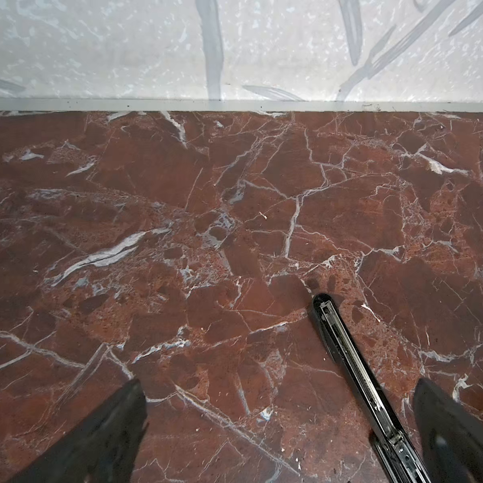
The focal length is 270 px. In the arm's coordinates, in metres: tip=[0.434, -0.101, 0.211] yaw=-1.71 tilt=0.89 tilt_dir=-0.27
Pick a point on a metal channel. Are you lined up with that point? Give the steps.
Metal channel: at (353, 367)
Spot straight below the gripper: (244, 378)
Error right in the picture ≈ 0.105 m
Error up in the picture ≈ 0.009 m
Picture right, in the arm's axes = (cos(yaw), sin(yaw)) = (cos(-1.71), sin(-1.71)) = (-0.139, -0.990)
Picture up, in the arm's axes = (-sin(yaw), cos(yaw)) = (0.990, -0.139)
Move = error right × picture right + error up × picture up = 0.105 × (-0.139, -0.990) + 0.009 × (0.990, -0.139) = (-0.006, -0.105) m
Target = tip + move = (0.434, -0.101) + (-0.006, -0.105) = (0.428, -0.206) m
Length of the move = √((-0.006)² + (-0.105)²) = 0.105 m
Lined up (within 0.02 m)? 0.105 ≥ 0.02, so no
